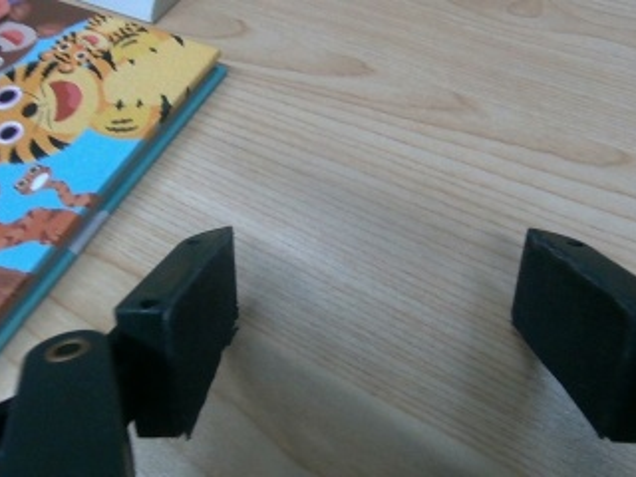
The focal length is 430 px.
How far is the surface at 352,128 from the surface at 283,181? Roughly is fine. 1 inch
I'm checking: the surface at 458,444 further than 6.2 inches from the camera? nope
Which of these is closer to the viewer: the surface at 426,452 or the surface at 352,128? the surface at 426,452
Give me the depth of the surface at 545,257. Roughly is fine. 3 inches
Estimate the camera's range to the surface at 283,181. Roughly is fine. 5 inches
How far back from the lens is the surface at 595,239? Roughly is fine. 4 inches
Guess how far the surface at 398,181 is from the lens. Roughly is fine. 5 inches
